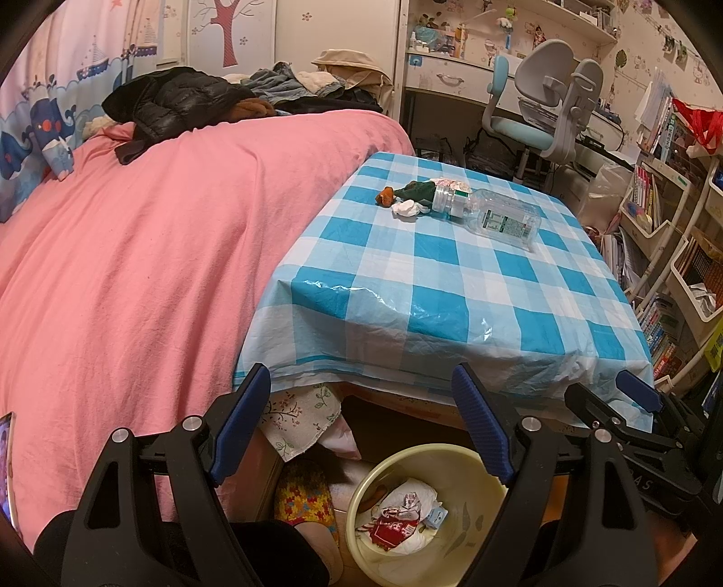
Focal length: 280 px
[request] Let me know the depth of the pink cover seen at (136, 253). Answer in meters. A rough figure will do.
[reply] It's about 0.21 meters away.
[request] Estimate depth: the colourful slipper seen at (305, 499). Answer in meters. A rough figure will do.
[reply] The camera is 0.39 meters from the colourful slipper seen at (305, 499).
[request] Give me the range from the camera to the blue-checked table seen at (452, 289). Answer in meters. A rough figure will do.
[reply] Around 0.27 meters.
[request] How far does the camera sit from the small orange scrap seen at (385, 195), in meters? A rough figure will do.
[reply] Roughly 0.39 meters.
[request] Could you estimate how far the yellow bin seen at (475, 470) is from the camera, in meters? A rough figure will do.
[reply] Estimated at 0.31 meters.
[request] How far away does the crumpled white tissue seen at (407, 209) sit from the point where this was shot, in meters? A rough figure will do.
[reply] Estimated at 0.36 meters.
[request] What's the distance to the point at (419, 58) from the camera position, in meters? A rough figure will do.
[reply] 0.93 meters, roughly.
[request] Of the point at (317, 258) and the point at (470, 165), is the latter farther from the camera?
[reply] Yes.
